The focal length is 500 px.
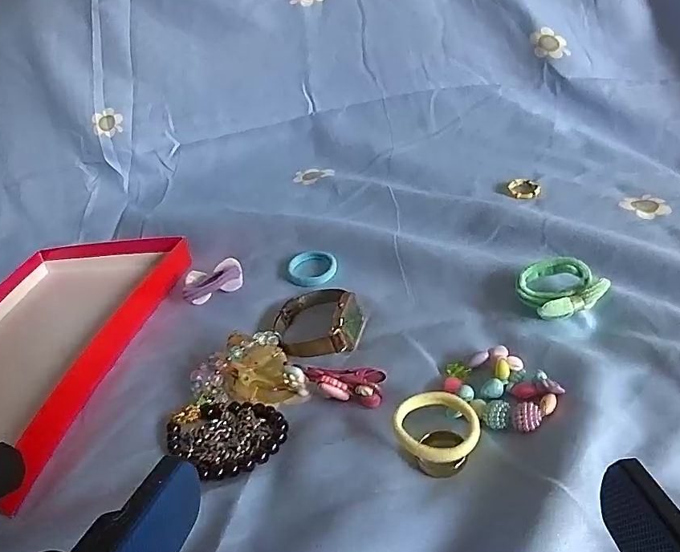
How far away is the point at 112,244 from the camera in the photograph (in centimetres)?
45.5

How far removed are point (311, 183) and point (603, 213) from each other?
28.4 centimetres

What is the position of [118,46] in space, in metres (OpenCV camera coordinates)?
(-0.325, -0.333, 0.607)

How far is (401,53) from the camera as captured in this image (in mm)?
567

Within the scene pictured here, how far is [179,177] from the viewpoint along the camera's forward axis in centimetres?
60.0

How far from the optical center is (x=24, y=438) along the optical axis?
23.4 cm

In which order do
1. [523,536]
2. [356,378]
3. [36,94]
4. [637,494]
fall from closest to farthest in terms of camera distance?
[637,494]
[523,536]
[356,378]
[36,94]

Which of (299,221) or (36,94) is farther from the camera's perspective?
(36,94)

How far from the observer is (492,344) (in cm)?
25.6

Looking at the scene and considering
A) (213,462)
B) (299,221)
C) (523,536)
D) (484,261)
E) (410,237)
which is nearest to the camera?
(523,536)

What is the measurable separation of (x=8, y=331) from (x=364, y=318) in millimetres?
351

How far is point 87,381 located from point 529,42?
57.3 cm

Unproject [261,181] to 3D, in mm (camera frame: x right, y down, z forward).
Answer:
(-89, -105, 542)

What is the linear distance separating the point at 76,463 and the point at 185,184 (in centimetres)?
41.1

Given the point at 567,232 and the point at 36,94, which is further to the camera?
the point at 36,94

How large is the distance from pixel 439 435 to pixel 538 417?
0.146 feet

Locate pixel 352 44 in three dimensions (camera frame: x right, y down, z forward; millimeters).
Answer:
(9, -296, 584)

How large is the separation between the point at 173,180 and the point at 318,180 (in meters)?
0.214

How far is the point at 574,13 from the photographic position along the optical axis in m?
0.516

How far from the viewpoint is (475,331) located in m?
0.270

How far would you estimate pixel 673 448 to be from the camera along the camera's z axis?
0.163 m

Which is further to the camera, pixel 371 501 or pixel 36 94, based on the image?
pixel 36 94

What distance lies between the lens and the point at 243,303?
0.355 meters
